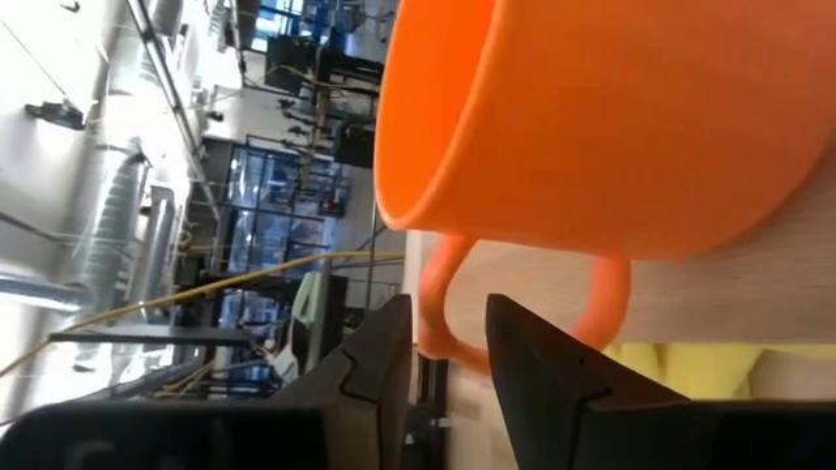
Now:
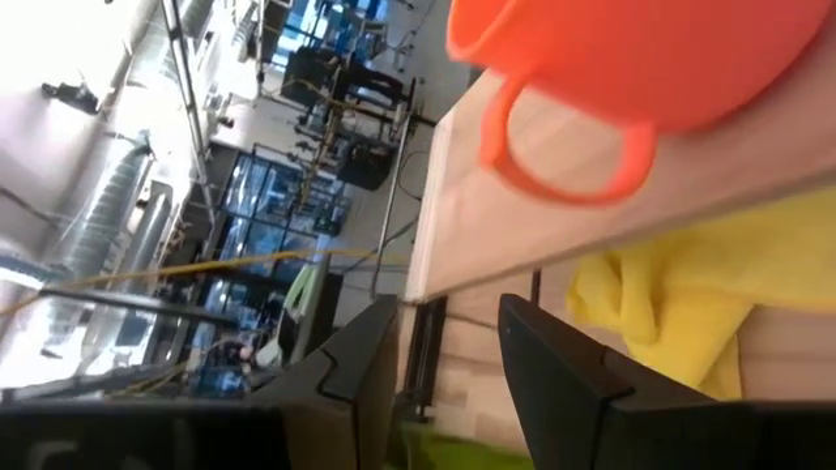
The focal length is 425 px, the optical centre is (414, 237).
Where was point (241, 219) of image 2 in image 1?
[245, 212]
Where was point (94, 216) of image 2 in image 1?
[100, 230]
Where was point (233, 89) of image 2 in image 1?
[217, 81]
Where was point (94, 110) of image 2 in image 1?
[81, 124]
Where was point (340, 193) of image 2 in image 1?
[339, 174]
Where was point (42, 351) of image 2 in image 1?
[74, 367]
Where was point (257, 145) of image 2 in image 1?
[250, 136]
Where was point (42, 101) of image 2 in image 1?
[28, 123]
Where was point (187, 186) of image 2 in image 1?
[187, 186]
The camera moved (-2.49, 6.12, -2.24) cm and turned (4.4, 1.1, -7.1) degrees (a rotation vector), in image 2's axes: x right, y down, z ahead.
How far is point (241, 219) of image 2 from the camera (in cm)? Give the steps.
Match in image 1: (245, 212)
Lens distortion: small
With the camera's turn undone = (245, 212) rotated by (-4.4, -1.1, 7.1) degrees = (238, 223)
Disparity in y = 223 - 219 = 4 px, too small to triangulate
Depth by eye ≈ 495.1 cm
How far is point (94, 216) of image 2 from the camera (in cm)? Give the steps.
Match in image 1: (100, 230)
Lens distortion: small
With the camera's turn undone = (100, 230) rotated by (-4.4, -1.1, 7.1) degrees = (89, 223)
Disparity in y = 223 - 216 = 7 px, too small to triangulate
Depth by eye ≈ 396.0 cm
